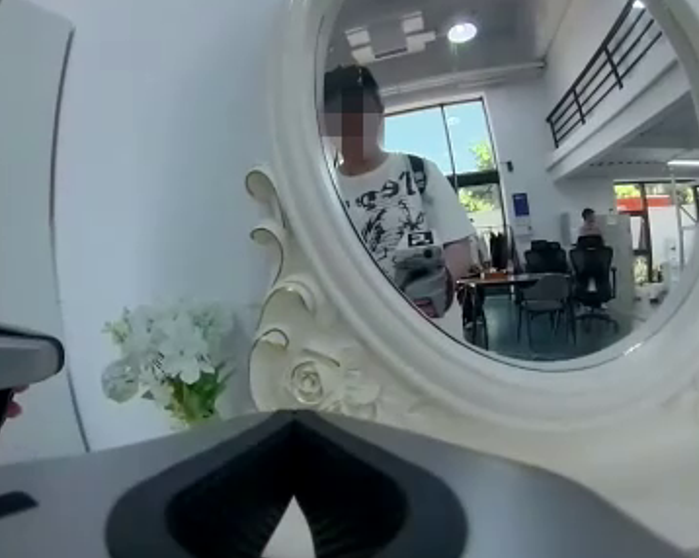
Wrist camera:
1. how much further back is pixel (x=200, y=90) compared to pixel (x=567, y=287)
Roughly 6.3cm.
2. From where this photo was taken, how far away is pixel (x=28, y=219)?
44.1cm.
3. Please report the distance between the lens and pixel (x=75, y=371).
Roughly 53.0cm from the viewpoint.
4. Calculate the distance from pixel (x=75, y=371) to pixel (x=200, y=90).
Close to 72.7cm.
